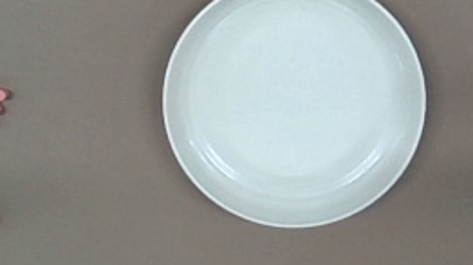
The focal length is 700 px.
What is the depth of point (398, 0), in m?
0.539
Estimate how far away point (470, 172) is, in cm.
56.4
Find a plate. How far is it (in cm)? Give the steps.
Position in the image: (293, 89)
Opposite edges: (163, 100), (425, 100)
Span in the image = 425 - 163 = 262 px
Actual span: about 19.9 cm
Distance = focal length * actual span / span in the image = 700 * 19.9 / 262 = 53.2 cm
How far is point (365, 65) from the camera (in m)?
0.543
